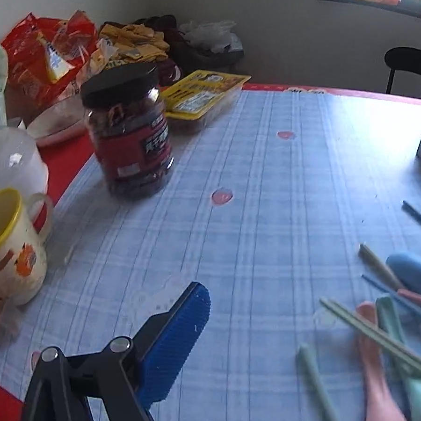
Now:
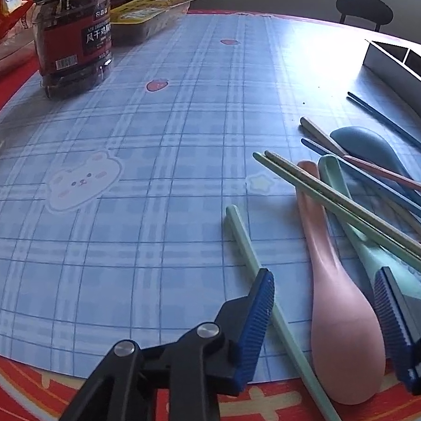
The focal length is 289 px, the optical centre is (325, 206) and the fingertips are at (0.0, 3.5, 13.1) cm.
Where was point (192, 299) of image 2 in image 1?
[274, 417]
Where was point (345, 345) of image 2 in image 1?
out of view
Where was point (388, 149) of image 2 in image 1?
out of view
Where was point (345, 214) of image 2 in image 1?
[397, 355]
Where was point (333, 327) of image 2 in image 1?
out of view
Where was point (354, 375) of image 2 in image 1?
out of view
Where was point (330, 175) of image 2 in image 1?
[386, 313]
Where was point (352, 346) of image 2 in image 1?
out of view
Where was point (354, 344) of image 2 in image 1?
out of view
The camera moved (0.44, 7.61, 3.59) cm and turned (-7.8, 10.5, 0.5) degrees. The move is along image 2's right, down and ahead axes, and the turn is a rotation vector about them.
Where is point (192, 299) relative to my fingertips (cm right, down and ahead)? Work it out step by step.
Same point in image 1: (274, 417)
Lens distortion: too large to triangulate
Depth by eye ≈ 13.0 cm
Right of the camera ≈ -6.7 cm
Down from the camera ≈ 4.7 cm
Offset = (right, down, depth) - fingertips = (-6.7, 4.7, 13.0) - (0.0, 3.5, 13.1) = (-6.7, 1.2, -0.1) cm
Is that point where the fingertips would close? no
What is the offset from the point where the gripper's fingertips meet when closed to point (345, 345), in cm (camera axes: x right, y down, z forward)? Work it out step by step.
Same point in image 1: out of view, so can't triangulate
Depth by eye ≈ 11.9 cm
Right of the camera ≈ 0.9 cm
Down from the camera ≈ 6.3 cm
Offset = (right, down, depth) - fingertips = (0.9, 6.3, 11.9) - (0.0, 3.5, 13.1) = (0.9, 2.8, -1.2) cm
Is that point where the fingertips would close? no
